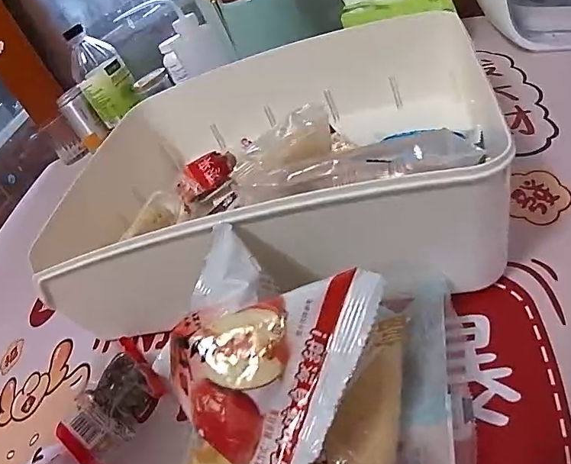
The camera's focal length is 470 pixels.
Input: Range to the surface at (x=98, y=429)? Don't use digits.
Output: Twenty-seven centimetres.
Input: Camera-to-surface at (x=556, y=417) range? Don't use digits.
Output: Seventeen centimetres.
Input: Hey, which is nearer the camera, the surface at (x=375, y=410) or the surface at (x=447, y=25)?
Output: The surface at (x=375, y=410).
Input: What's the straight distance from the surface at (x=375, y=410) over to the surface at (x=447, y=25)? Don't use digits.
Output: Thirty-one centimetres.
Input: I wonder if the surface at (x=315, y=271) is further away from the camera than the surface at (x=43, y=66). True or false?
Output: False.
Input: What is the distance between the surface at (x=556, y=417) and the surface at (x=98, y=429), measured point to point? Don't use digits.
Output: Twenty-seven centimetres.
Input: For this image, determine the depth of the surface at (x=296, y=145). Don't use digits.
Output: Twenty-four centimetres.
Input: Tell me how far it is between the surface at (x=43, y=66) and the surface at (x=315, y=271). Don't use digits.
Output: Seventy centimetres.
